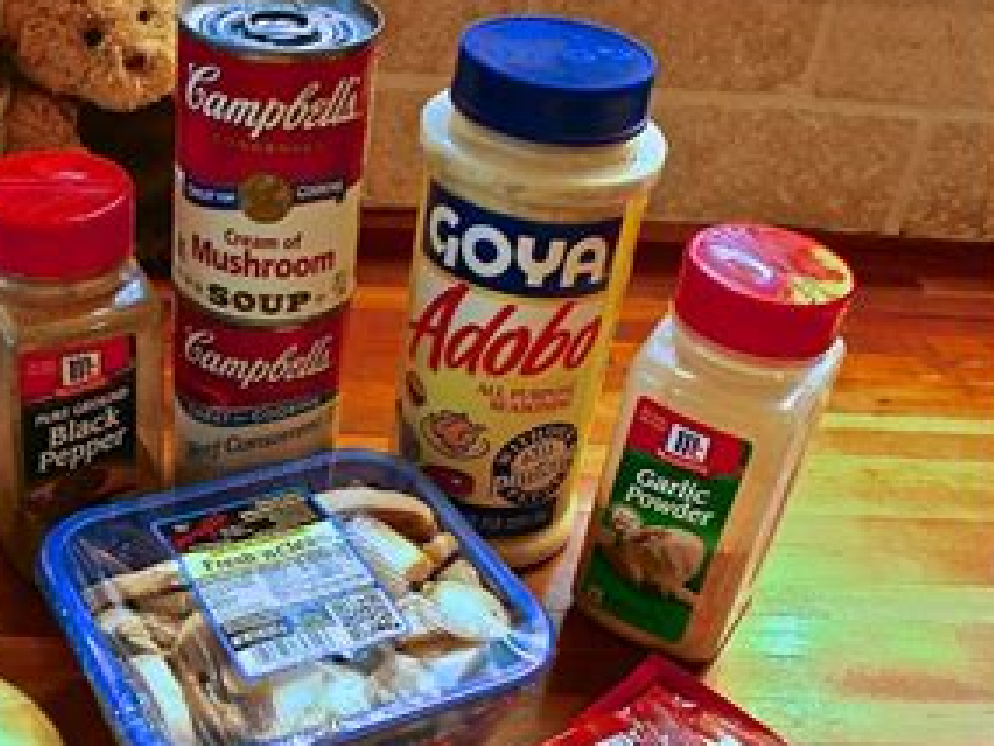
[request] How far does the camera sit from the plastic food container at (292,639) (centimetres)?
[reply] 67 centimeters.
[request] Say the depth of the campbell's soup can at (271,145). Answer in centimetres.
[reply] 69 centimeters.
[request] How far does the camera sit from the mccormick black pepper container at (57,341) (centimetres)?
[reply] 71 centimeters.
